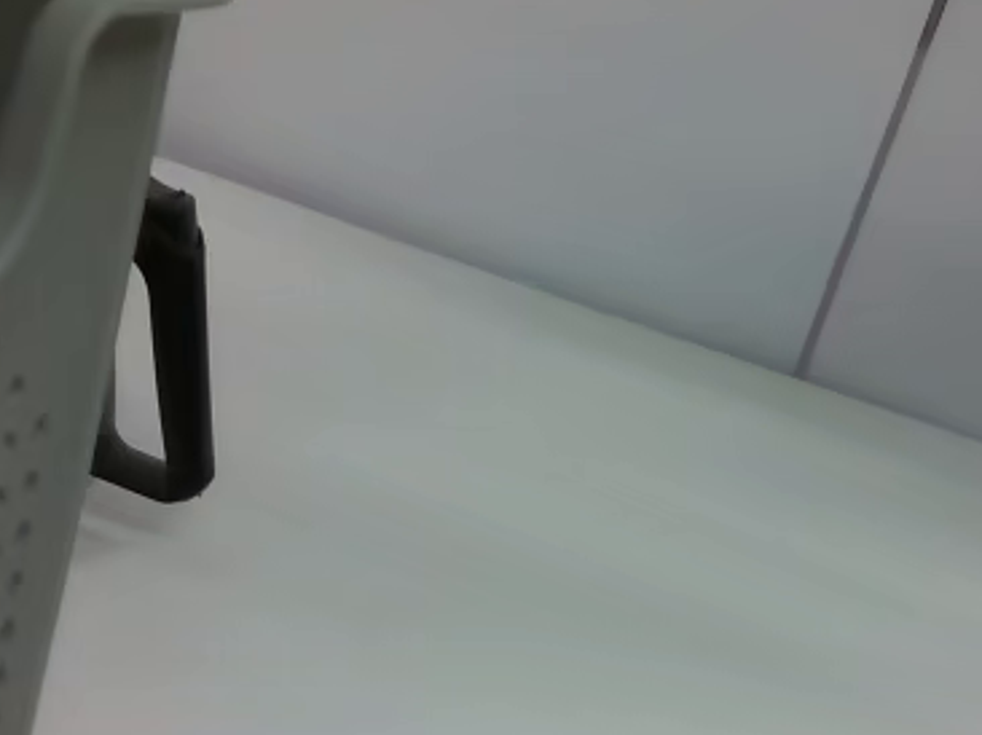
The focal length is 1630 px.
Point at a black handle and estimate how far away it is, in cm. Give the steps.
Pixel: (173, 242)
Edges: (148, 497), (195, 214)
Apparent size = √((195 − 148)² + (497 − 214)²) = 287 px
True size ≈ 8.6 cm
Depth = focal length × true size / apparent size = 1630 × 8.6 / 287 = 48.8 cm
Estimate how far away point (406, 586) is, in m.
0.54
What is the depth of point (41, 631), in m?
0.32
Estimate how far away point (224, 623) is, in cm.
48.2
